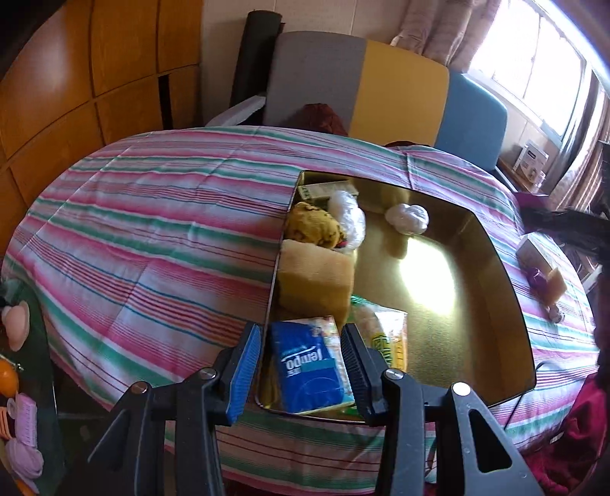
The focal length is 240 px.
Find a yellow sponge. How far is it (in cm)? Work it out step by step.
Location: (314, 276)
Edges: (277, 271), (350, 294)
Span in pixels = √((350 - 277)² + (294 - 271)²) = 77 px
Physical span ≈ 6.0 cm
Depth = focal length · physical span / span in pixels = 240 · 6.0 / 77 = 18.7 cm
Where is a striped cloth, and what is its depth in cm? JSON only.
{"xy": [147, 253], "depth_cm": 24.0}
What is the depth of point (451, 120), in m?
0.701
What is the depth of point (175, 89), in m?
0.765
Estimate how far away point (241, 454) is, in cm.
13.3
